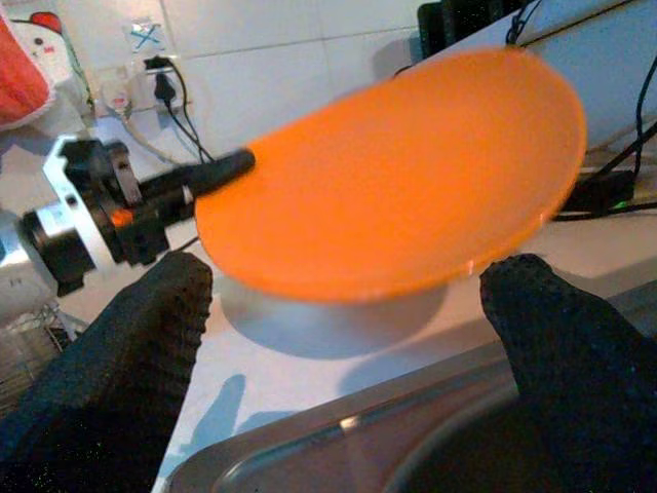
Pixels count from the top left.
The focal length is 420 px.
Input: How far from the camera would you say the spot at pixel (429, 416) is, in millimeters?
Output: It's roughly 187 mm from the lens.
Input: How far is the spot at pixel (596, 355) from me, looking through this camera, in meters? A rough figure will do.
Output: About 0.06 m from the camera.
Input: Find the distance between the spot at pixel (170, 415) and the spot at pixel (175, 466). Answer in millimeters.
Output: roughly 137 mm
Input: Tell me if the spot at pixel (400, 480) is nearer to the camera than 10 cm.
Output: Nope.
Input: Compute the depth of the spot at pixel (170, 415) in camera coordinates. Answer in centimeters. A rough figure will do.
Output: I'd estimate 8 cm.
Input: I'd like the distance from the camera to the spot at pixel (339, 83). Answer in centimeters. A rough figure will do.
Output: The depth is 81 cm.
